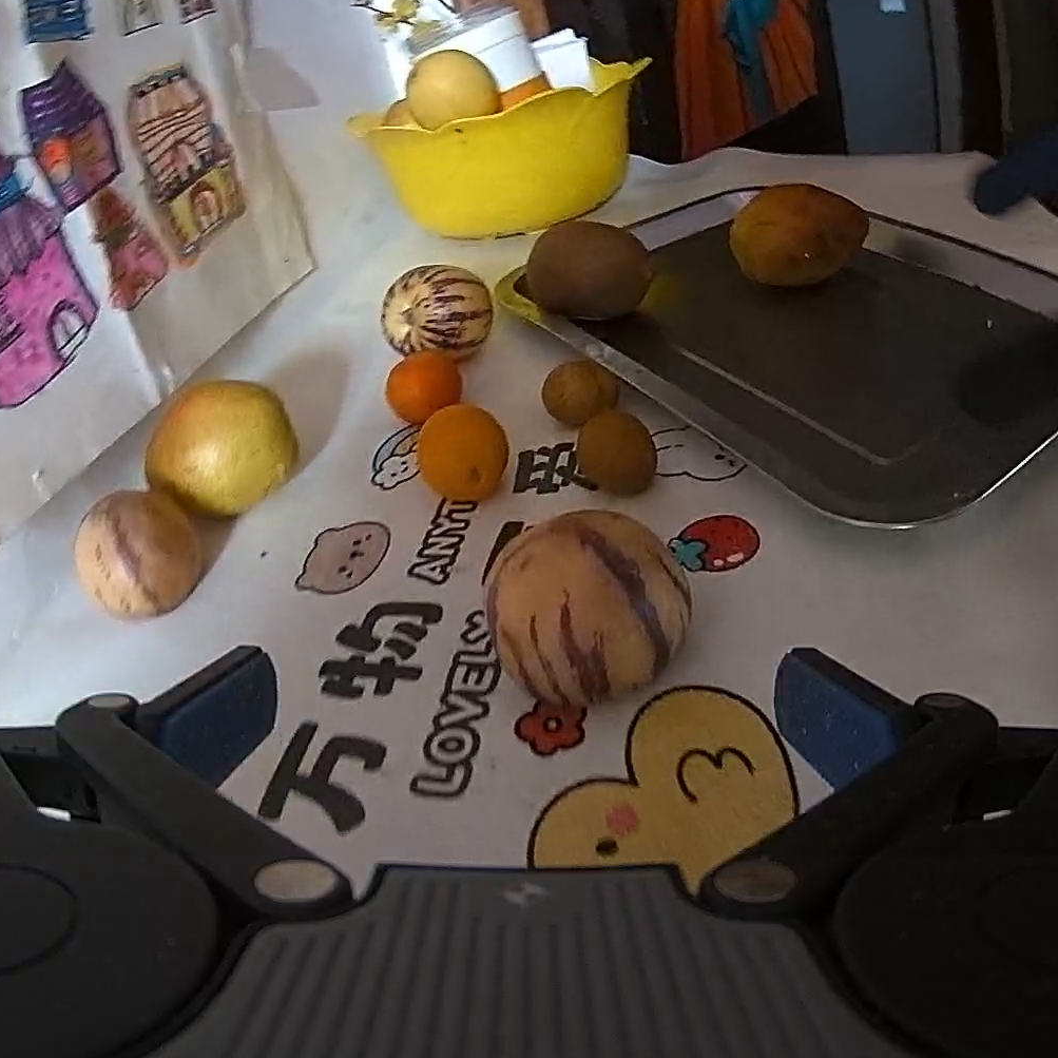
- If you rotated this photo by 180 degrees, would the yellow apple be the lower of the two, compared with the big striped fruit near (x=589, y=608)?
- Yes
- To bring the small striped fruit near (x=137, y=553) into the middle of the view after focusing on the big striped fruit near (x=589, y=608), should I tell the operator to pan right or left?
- Left
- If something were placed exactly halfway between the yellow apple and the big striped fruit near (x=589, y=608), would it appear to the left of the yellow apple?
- No
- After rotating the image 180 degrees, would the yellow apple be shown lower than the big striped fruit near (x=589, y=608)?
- Yes
